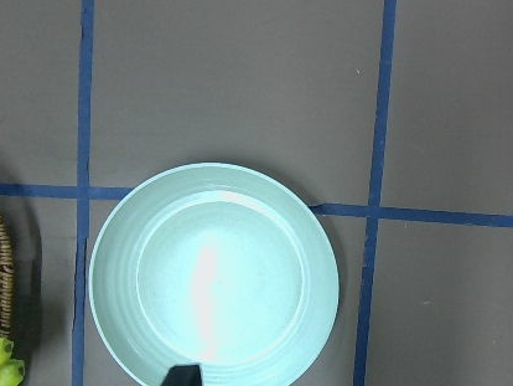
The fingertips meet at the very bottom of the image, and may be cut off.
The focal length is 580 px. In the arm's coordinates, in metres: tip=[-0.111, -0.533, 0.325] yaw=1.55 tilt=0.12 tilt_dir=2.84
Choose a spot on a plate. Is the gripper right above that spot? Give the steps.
Plate: pixel (216, 273)
Going straight down, the gripper lands at: (344, 246)
Offset right in the picture ≈ -0.107 m
Offset up in the picture ≈ -0.020 m
Picture right, in the arm's axes = (cos(yaw), sin(yaw)) = (cos(1.55), sin(1.55)) = (0.021, 1.000)
Picture up, in the arm's axes = (-sin(yaw), cos(yaw)) = (-1.000, 0.021)
Move = offset right · picture right + offset up · picture up = -0.107 · (0.021, 1.000) + (-0.020) · (-1.000, 0.021) = (0.018, -0.107) m
Goal = tip + move = (-0.111, -0.533) + (0.018, -0.107) = (-0.093, -0.640) m
Length of the move = √(0.018² + (-0.107)²) = 0.109 m
Lined up (within 0.02 m)? 0.109 ≥ 0.02, so no
